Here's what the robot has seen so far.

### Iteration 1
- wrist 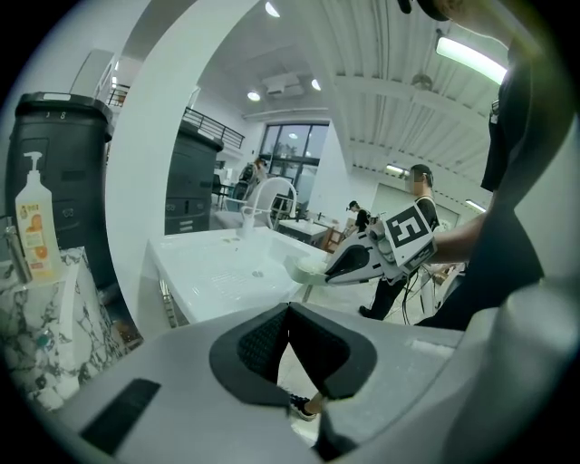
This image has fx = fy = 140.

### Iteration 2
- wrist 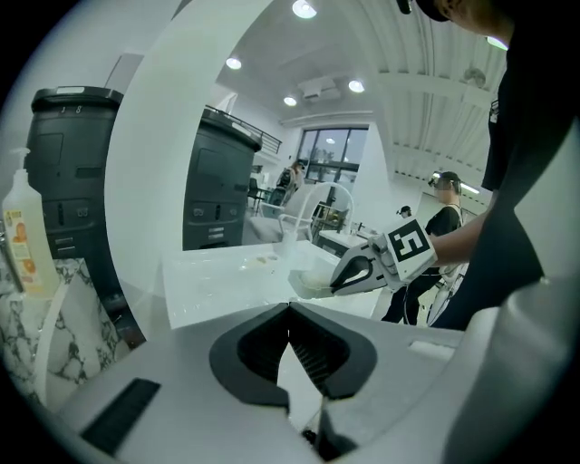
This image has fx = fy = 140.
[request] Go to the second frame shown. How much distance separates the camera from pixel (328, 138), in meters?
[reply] about 5.37 meters
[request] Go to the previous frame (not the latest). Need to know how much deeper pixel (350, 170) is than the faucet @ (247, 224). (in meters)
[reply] about 3.77 meters
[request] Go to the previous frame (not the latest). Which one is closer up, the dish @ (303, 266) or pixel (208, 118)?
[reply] the dish @ (303, 266)
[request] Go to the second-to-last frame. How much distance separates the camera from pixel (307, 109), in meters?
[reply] about 4.27 meters
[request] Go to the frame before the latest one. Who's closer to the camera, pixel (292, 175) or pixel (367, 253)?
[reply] pixel (367, 253)
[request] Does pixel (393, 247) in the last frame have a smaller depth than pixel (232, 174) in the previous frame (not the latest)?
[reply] yes
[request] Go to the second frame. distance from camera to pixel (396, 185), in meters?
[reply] about 3.70 meters
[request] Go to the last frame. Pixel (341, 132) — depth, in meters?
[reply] about 4.95 meters
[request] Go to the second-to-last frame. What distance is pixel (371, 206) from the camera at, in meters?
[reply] about 4.38 meters
